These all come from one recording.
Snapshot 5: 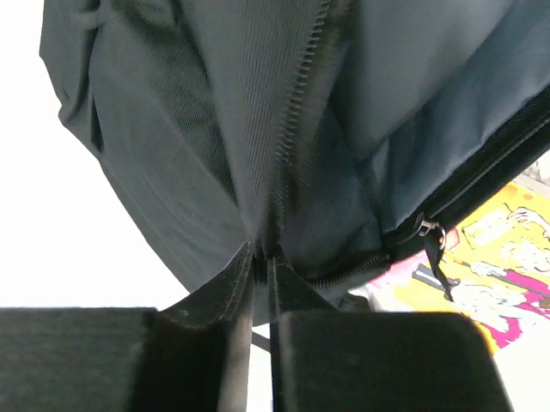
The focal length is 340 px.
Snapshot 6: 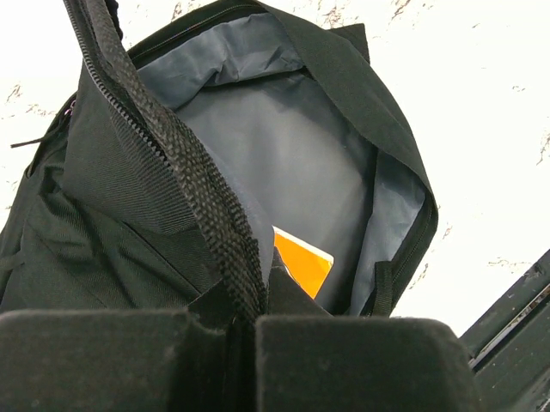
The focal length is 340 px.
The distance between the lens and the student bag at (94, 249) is 10 in.
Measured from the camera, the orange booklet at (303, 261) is 9 in away.
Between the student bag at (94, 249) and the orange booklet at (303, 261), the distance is 6 in.
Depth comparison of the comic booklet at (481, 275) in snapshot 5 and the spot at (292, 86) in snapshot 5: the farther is the comic booklet at (481, 275) in snapshot 5.
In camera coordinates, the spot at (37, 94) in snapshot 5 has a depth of 15 in.
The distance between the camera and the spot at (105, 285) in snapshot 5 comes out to 20 in.
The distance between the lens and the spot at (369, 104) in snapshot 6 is 10 in.
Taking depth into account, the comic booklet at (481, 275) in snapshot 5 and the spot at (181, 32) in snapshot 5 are 10 in apart.
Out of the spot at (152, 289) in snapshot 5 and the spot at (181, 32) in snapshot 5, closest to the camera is the spot at (181, 32) in snapshot 5.
